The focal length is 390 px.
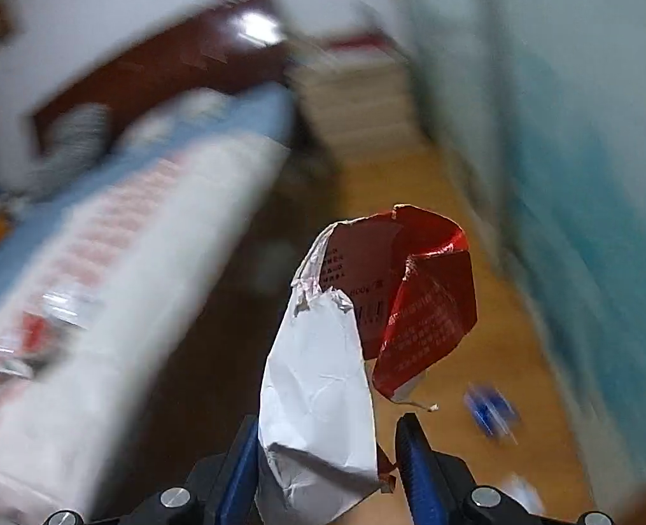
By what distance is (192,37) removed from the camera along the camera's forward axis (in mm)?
1801

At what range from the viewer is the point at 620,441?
425mm

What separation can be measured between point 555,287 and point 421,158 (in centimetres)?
118.6

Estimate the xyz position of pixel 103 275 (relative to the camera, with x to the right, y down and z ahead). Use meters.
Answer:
(-0.386, 0.009, 0.615)

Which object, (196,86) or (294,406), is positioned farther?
(196,86)

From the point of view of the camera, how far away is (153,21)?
1.794m

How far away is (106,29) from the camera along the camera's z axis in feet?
5.901

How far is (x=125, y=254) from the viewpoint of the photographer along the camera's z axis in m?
0.653

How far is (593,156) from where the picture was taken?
438mm

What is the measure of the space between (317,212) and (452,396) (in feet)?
3.268

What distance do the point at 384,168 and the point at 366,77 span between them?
1.475ft

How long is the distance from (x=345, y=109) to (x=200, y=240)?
4.426ft

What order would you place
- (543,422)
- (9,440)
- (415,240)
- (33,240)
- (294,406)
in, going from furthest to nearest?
(33,240) > (543,422) > (9,440) > (415,240) > (294,406)

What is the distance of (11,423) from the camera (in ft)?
1.133

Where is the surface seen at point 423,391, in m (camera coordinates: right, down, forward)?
(0.225, 0.282, 0.818)

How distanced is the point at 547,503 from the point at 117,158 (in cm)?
218.5

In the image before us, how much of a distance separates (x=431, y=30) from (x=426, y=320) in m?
1.398

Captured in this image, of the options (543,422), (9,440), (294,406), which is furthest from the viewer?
(543,422)

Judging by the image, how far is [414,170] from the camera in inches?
65.53

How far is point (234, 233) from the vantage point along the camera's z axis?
75.6 cm

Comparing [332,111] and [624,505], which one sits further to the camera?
[332,111]

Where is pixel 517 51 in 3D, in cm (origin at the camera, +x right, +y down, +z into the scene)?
(34.5, -40.2, 57.8)

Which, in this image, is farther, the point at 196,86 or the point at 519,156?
the point at 196,86
